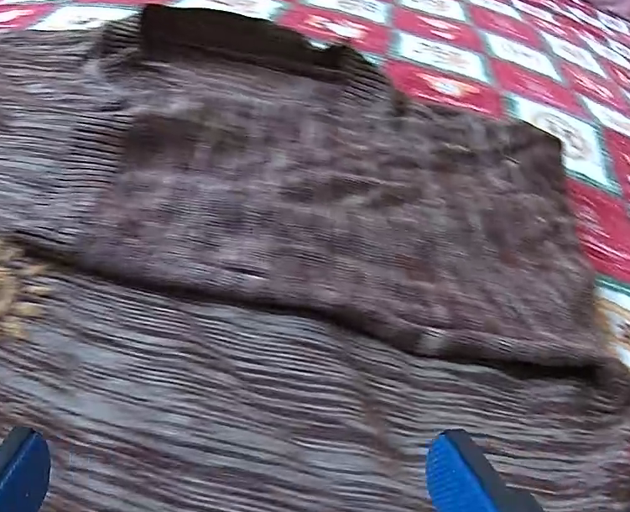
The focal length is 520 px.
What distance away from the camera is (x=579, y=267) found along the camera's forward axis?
0.208 m

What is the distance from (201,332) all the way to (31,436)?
0.271ft

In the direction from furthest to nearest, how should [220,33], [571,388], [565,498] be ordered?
[220,33] → [571,388] → [565,498]

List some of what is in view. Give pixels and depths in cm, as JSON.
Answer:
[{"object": "brown knit sweater", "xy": [198, 319], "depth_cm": 17.3}]

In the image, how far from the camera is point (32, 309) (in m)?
0.162

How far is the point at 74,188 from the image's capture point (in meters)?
0.207

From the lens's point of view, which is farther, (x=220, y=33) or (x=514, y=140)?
(x=220, y=33)

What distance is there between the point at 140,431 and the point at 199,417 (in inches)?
0.71

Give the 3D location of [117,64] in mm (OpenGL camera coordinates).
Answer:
(-118, 122, -288)

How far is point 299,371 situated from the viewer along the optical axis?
0.162 m

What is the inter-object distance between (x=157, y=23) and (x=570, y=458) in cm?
32.3

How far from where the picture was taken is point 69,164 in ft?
0.727

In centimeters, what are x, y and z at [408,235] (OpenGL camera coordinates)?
(4.0, 0.9, -21.6)

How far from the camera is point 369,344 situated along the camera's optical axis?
6.91 inches

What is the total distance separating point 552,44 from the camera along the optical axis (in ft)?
1.832

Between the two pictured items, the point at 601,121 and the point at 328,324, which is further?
the point at 601,121

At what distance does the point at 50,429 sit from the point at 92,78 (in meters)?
0.226

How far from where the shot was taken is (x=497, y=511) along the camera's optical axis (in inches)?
3.03
